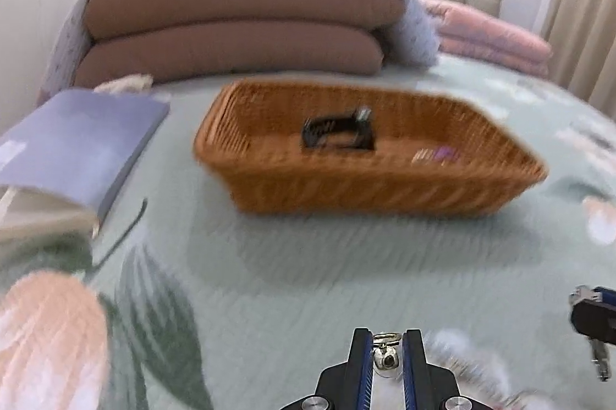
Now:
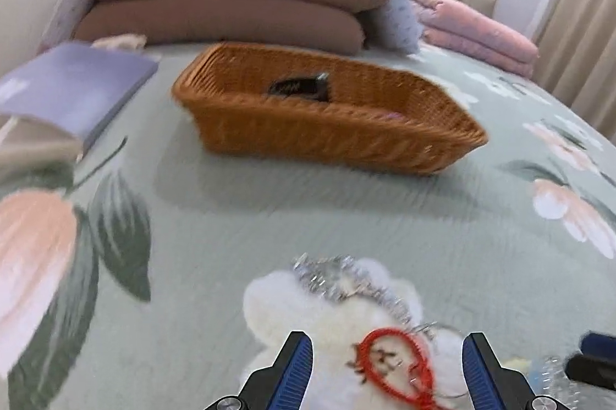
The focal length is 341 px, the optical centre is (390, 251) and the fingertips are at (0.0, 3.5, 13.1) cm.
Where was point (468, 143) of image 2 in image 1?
[530, 180]
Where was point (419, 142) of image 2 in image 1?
[478, 186]
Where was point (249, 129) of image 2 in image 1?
[291, 190]
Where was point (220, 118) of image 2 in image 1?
[259, 182]
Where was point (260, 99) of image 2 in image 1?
[298, 151]
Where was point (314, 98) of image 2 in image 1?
[359, 144]
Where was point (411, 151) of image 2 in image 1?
[469, 195]
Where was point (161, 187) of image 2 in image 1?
[197, 264]
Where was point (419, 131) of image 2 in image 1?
[479, 175]
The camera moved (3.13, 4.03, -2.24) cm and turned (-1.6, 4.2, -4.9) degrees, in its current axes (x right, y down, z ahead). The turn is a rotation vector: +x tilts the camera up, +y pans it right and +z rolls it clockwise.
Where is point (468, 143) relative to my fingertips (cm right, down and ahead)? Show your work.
Same point in image 1: (530, 180)
Lens distortion: too large to triangulate
Depth by eye ~ 28.7 cm
Right of the camera ~ 7.0 cm
Down from the camera ~ -9.6 cm
Offset = (right, down, depth) - fingertips = (7.0, -9.6, 28.7) - (0.0, 3.5, 13.1) = (7.0, -13.1, 15.6) cm
Between the fingers? no
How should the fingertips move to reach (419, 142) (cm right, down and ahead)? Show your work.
Same point in image 1: (478, 186)
Lens distortion: small
Without the rotation = (478, 186) rotated by (1.6, -4.2, 4.9) degrees = (458, 184)
Shift in y = 184 - 142 = 42 px
Pixels from centre = 184 - 251 = -67 px
Depth = (focal length * move down - pixels from centre * move ahead) / shift = (341 * 4.03 - (-67) * (-2.24)) / 42 = (1374.23 - 150.08) / 42 = 1224.15 / 42 = 29.1 cm
Right of the camera ~ 2.5 cm
Down from the camera ~ -9.6 cm
Offset = (right, down, depth) - fingertips = (2.5, -9.6, 29.1) - (0.0, 3.5, 13.1) = (2.5, -13.1, 16.0) cm
Between the fingers? no
